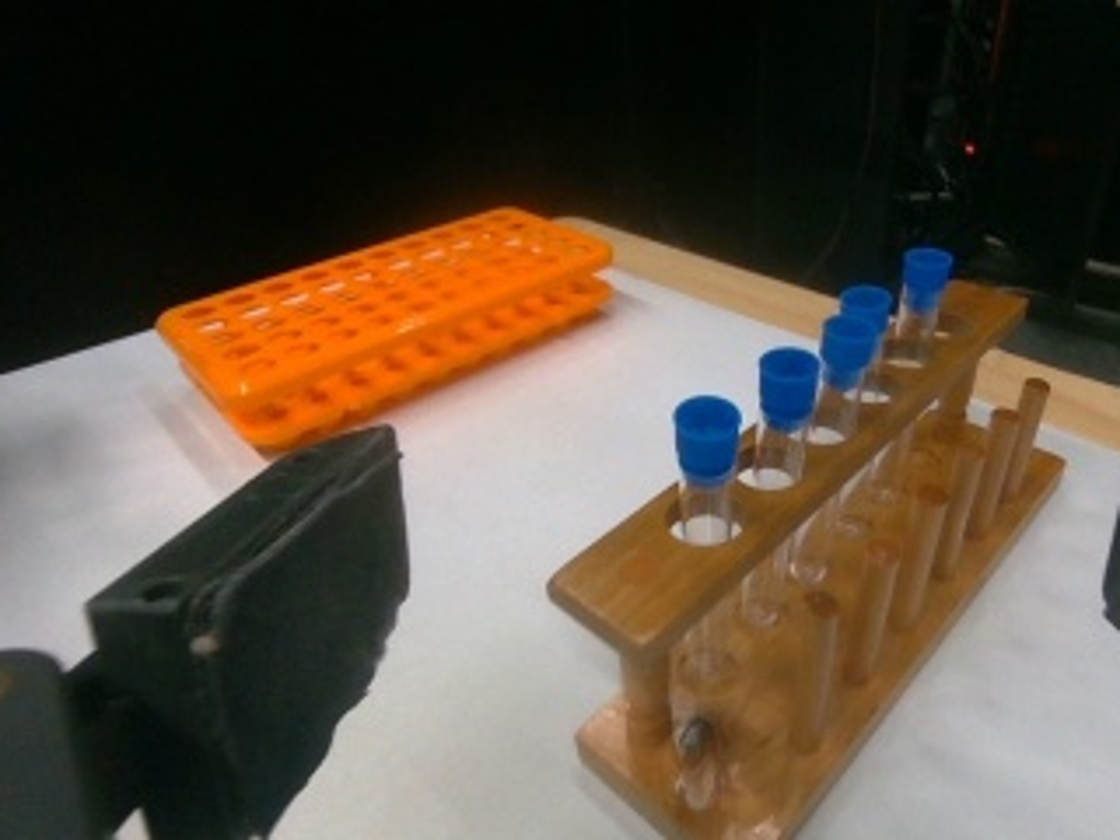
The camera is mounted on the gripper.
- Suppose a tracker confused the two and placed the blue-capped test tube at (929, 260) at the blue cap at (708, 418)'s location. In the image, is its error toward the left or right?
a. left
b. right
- a
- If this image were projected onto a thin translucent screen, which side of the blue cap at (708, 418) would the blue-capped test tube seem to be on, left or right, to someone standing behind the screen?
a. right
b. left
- b
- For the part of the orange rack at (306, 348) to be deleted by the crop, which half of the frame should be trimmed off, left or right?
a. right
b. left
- b
